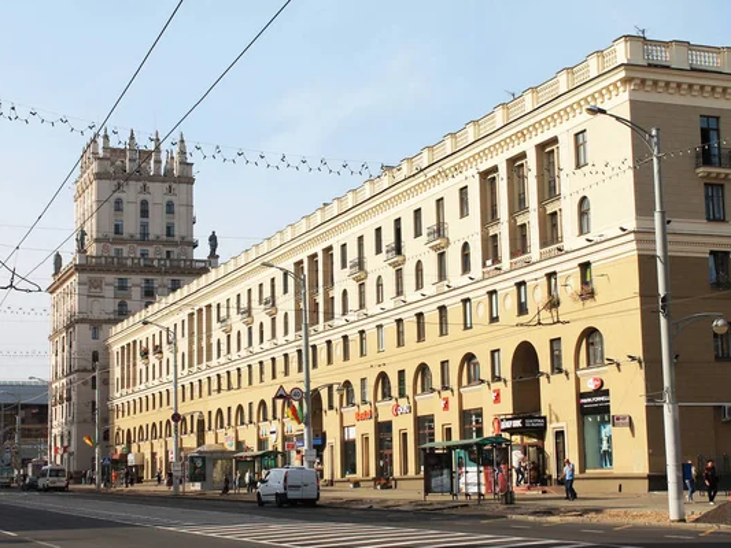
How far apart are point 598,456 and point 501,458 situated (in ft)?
18.6

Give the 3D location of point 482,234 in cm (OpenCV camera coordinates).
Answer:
(595, -200, 6022)

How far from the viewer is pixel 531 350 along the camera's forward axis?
57262 millimetres

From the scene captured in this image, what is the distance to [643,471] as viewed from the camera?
47.3m

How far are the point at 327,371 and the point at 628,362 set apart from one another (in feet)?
111

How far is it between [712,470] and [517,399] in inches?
666

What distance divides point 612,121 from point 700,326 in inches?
375

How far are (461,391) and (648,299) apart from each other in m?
15.7

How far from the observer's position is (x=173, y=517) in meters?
41.9

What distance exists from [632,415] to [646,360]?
7.60 ft

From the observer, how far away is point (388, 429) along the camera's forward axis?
7045cm

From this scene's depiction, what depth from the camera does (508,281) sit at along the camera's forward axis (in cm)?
5801

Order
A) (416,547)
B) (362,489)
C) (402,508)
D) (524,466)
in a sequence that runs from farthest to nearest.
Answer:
(362,489) > (524,466) > (402,508) > (416,547)

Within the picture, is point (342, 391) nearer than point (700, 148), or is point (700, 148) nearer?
point (700, 148)

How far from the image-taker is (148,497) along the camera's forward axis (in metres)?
72.4

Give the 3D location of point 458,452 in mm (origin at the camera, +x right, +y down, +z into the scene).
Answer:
(4185, 8033, 52929)

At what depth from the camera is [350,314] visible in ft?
249

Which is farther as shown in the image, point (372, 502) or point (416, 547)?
point (372, 502)

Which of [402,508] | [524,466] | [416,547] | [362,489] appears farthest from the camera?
[362,489]

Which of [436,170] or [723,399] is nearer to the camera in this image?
[723,399]

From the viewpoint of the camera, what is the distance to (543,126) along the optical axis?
181ft

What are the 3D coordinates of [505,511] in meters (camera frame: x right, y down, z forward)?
(4.74, 8.06, 39.96)

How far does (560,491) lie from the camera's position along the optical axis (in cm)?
5164
